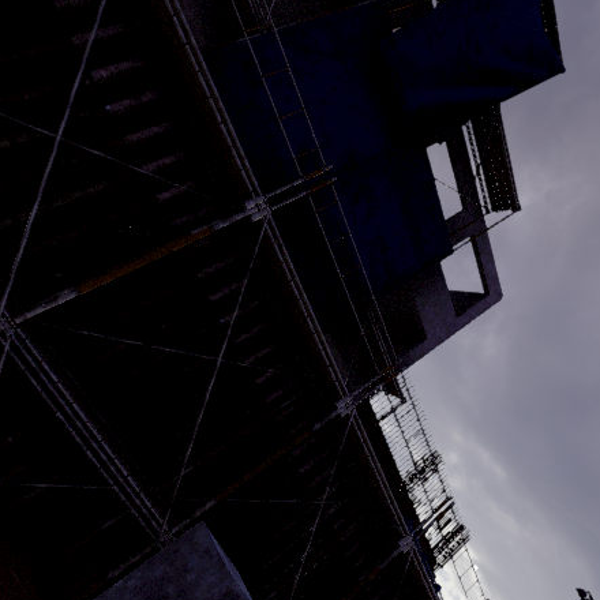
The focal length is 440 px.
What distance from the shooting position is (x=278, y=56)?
40.3ft

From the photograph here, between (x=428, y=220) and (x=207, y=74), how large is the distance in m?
10.1

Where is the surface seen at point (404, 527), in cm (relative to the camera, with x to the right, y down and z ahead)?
(241, 518, 930)

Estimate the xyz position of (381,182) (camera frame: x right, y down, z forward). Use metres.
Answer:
(2.64, -3.64, 14.08)

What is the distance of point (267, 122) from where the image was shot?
1231 centimetres

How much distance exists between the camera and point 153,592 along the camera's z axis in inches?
112

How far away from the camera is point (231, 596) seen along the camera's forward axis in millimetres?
2822

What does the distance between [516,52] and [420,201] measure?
653 centimetres

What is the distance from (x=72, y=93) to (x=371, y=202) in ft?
31.2

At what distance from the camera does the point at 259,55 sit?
12.1m

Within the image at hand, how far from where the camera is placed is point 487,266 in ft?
62.5

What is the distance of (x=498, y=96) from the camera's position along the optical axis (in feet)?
51.1

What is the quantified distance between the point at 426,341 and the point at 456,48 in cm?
1029

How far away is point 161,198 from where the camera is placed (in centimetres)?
813

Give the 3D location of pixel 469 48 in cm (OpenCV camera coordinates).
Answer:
(564, -813, 1489)

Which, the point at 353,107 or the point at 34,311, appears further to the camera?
the point at 353,107

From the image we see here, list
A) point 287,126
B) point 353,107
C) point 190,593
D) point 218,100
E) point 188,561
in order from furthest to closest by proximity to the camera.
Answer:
point 353,107 > point 287,126 > point 218,100 > point 188,561 > point 190,593

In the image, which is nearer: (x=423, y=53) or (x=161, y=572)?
(x=161, y=572)

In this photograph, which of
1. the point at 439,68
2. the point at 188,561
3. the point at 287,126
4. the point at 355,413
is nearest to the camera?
the point at 188,561

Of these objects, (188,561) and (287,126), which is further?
(287,126)

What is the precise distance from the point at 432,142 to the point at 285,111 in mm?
7208

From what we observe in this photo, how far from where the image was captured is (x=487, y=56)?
15.2m

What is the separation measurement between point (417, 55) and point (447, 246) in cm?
596
